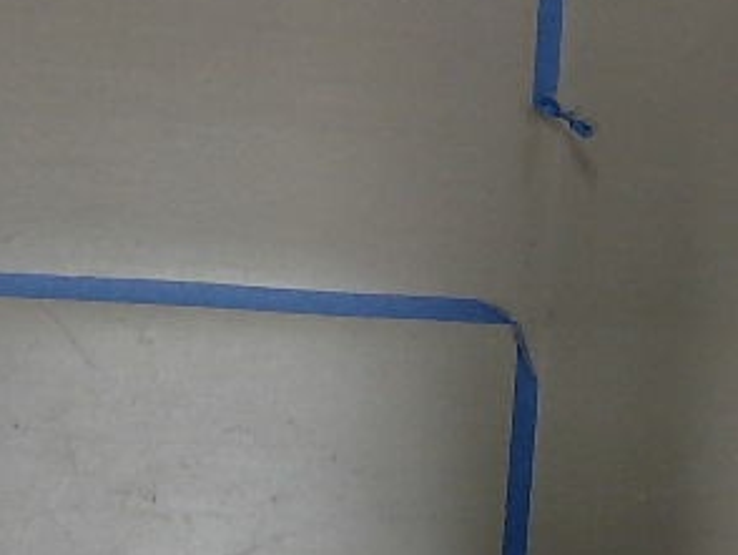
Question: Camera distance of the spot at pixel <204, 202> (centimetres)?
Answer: 47.2 centimetres

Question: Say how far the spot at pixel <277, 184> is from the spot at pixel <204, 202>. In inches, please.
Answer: 1.2 inches

